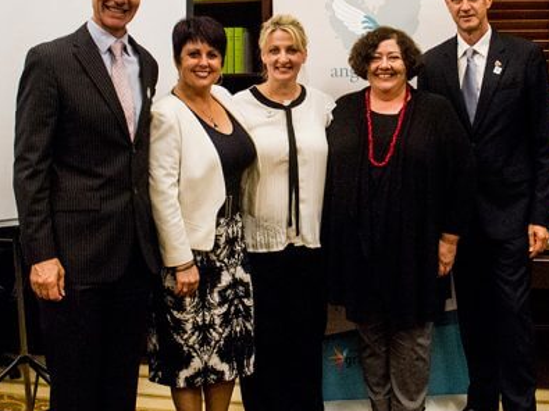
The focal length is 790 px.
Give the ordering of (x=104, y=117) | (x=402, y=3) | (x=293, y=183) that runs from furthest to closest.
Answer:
(x=402, y=3)
(x=293, y=183)
(x=104, y=117)

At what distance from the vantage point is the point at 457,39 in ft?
8.79

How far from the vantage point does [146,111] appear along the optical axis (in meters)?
2.19

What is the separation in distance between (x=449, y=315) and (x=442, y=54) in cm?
100

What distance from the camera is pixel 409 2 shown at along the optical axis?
118 inches

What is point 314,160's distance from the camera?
255 cm

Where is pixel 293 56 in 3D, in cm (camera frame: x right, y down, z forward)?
(6, -48, 251)

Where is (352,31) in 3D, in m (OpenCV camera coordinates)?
(0.30, -0.67, 3.00)

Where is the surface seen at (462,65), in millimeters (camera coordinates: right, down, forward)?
(642, -478, 2671)

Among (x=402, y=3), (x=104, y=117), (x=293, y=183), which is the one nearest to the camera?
(x=104, y=117)

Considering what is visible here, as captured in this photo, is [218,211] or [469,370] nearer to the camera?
[218,211]

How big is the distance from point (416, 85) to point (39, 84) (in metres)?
1.44

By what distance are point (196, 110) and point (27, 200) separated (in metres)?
0.57

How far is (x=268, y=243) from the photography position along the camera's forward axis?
2529 millimetres

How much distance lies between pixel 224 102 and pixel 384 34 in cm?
57

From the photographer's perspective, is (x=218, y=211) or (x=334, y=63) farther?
(x=334, y=63)

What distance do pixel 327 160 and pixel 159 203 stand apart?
63 centimetres

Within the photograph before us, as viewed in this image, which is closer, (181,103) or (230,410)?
(181,103)

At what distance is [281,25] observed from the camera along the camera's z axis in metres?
2.51

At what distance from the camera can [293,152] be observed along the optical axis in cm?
252

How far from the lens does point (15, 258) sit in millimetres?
2944

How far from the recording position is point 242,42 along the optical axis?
4048mm

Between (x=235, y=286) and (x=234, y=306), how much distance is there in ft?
0.20
